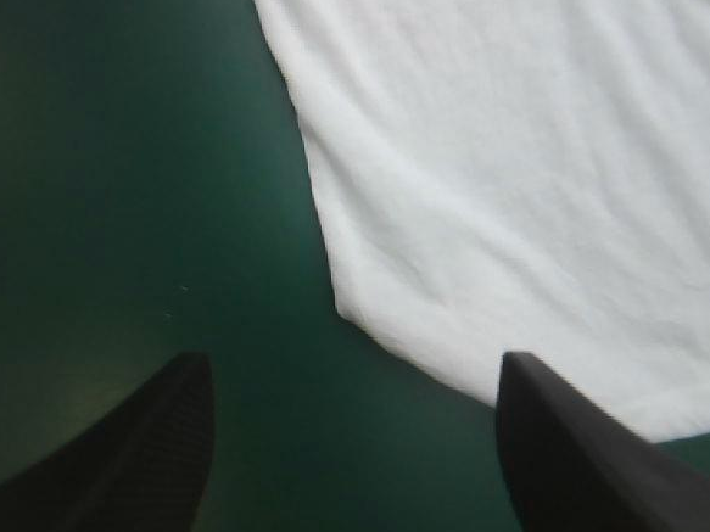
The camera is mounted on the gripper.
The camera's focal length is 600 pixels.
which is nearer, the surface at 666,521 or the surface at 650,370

Checking the surface at 666,521 against the surface at 650,370, the one with less depth is the surface at 666,521.

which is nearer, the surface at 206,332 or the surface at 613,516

Checking the surface at 206,332 against the surface at 613,516, the one with less depth is the surface at 613,516.

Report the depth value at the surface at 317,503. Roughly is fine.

The estimated depth of the surface at 317,503 from the camera is 10 inches.

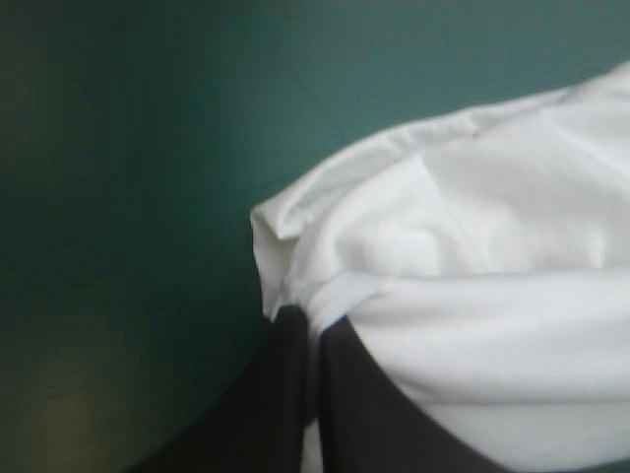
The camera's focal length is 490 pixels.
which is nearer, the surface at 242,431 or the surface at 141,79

Checking the surface at 242,431 against the surface at 141,79, the one with less depth is the surface at 242,431.

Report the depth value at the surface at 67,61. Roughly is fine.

The estimated depth of the surface at 67,61 from the camera is 8 inches.

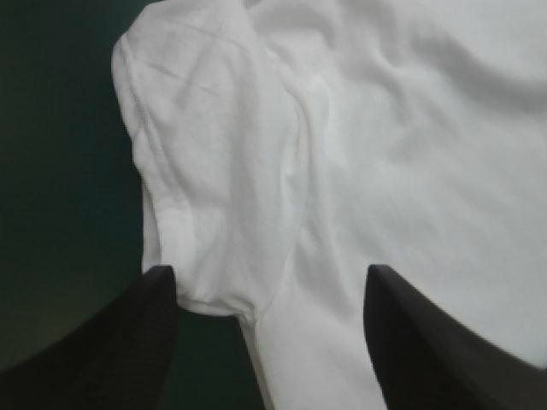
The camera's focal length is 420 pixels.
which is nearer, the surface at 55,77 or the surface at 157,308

Checking the surface at 55,77 against the surface at 157,308, the one with less depth is the surface at 157,308.

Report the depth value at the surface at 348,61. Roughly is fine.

The estimated depth of the surface at 348,61 from the camera is 10 inches.

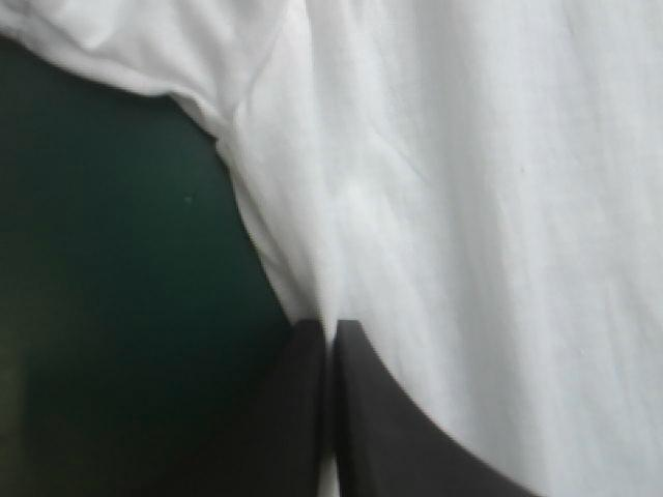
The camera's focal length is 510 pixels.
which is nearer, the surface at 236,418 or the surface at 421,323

Checking the surface at 236,418 against the surface at 421,323, the one with less depth is the surface at 236,418.

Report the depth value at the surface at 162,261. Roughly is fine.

The estimated depth of the surface at 162,261 from the camera is 5 inches.

